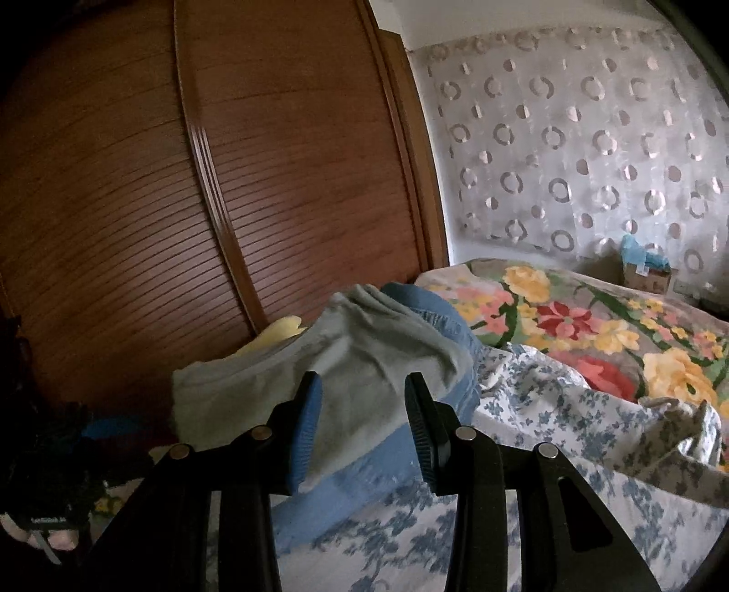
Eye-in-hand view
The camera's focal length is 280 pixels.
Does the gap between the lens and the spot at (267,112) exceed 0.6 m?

Yes.

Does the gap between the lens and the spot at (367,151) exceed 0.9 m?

Yes.

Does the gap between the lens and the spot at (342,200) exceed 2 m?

No.

